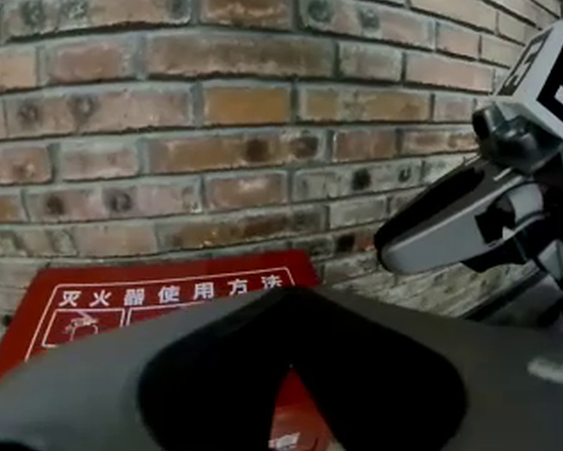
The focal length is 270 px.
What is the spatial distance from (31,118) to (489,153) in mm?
471

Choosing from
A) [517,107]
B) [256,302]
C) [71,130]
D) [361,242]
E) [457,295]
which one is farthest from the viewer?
[457,295]

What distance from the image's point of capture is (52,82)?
0.224 meters

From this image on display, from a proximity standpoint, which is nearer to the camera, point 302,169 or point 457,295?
point 302,169

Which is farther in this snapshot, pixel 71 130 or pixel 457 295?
pixel 457 295

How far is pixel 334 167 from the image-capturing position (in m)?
0.387

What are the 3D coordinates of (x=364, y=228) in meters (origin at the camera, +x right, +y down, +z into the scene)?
(0.146, 0.008, 0.465)

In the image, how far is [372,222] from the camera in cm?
46.4

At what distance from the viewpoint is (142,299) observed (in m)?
0.319

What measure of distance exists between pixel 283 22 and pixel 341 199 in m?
0.275

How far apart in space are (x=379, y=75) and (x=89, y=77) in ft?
1.262

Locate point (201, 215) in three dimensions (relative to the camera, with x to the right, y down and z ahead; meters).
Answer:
(-0.111, -0.011, 0.366)

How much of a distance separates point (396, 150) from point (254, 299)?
0.391 m

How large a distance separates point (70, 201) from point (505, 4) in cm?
83.6

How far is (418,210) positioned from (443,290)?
60.7 centimetres

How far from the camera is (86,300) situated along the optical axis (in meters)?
0.302

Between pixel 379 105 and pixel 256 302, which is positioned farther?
pixel 379 105

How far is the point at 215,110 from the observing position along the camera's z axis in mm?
298

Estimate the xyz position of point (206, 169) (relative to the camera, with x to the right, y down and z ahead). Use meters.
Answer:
(-0.097, -0.070, 0.333)

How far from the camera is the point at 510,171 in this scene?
0.427 ft

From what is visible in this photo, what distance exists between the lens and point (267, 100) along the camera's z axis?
0.308 m

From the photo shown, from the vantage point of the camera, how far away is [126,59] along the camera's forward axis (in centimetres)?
23.8

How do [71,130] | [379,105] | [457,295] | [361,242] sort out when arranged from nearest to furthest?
[71,130], [379,105], [361,242], [457,295]
